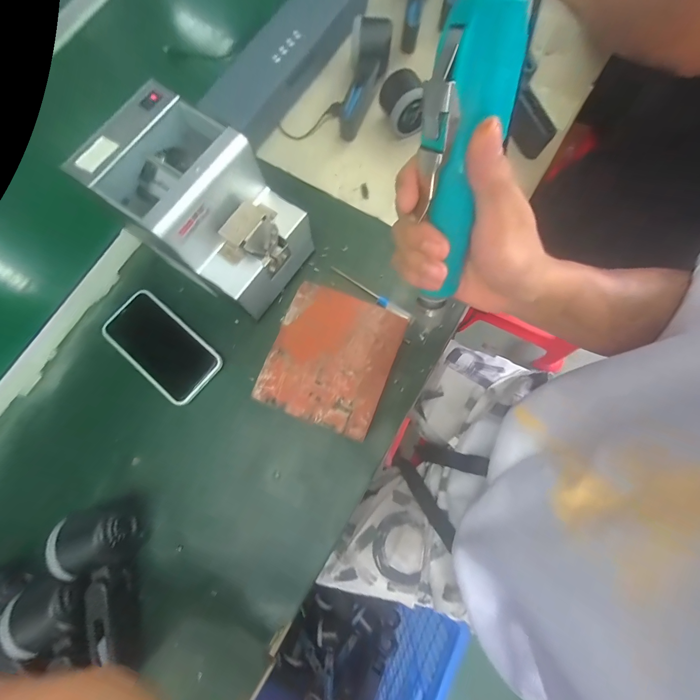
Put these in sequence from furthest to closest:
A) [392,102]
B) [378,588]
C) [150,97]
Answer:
[378,588], [392,102], [150,97]

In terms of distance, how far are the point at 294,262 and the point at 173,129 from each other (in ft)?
0.569

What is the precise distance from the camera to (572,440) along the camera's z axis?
31.2 centimetres

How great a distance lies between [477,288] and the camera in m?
0.254

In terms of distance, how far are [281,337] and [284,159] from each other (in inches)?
10.56

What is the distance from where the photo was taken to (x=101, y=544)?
12.27 inches

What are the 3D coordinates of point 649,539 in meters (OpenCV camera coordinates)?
(0.194, 0.123, 0.216)

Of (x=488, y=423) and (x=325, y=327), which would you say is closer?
(x=325, y=327)

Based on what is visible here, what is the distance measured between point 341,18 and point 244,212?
1.336 feet

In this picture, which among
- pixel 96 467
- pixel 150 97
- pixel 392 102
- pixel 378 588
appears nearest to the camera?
pixel 150 97

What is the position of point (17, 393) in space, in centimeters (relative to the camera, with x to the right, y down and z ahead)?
(-39.3, 5.1, 39.3)

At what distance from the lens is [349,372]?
360mm

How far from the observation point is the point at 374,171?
45.0 cm

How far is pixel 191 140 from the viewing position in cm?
35.2

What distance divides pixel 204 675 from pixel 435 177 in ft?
1.621

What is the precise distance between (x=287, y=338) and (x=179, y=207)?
0.516ft

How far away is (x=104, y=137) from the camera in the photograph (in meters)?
0.303

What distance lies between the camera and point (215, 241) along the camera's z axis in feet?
1.131

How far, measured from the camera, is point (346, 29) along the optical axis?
50.4 cm

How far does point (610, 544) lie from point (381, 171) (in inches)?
18.09

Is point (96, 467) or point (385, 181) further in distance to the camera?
point (385, 181)

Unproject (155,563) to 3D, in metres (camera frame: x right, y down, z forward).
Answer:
(-0.210, 0.230, 0.359)

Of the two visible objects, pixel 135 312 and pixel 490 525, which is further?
pixel 135 312
